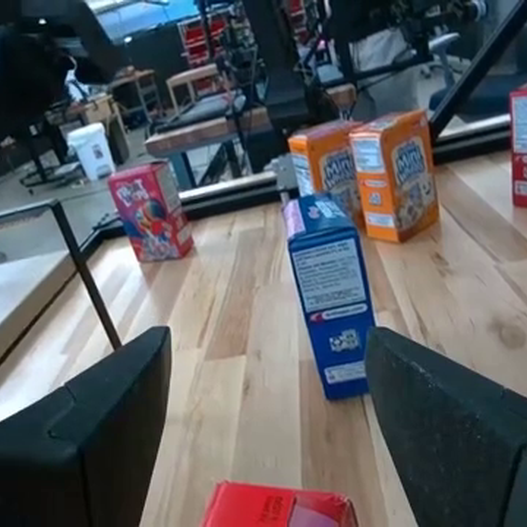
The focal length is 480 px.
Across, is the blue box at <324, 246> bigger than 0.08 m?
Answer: No
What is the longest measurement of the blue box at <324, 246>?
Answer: It comes to about 0.137 m.
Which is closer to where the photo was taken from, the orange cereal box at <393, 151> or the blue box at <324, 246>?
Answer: That's the blue box.
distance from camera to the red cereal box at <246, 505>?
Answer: Maybe 0.122 m.
